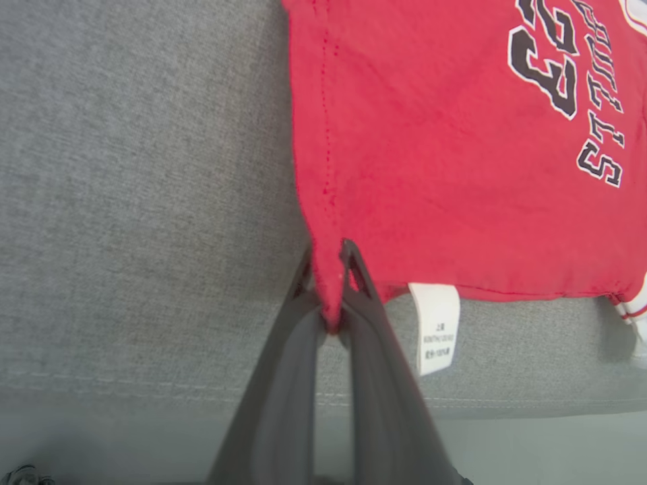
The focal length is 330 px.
The spot at (83, 79) lies at roughly 10 centimetres from the camera.
Checking the spot at (584, 106) against the white label at (437, 327), the one with less depth is the white label at (437, 327).
From where the picture was taken, the spot at (42, 277) is about 10 centimetres away.
Along the camera's viewing axis, the spot at (54, 18) is 9 centimetres out.
Seen from the camera, the spot at (530, 312) lies at a depth of 21 centimetres.
For the spot at (299, 244) versus the spot at (11, 139), the deeper object is the spot at (299, 244).
The spot at (299, 244) lies at a distance from the white label at (437, 327) of about 6 centimetres.
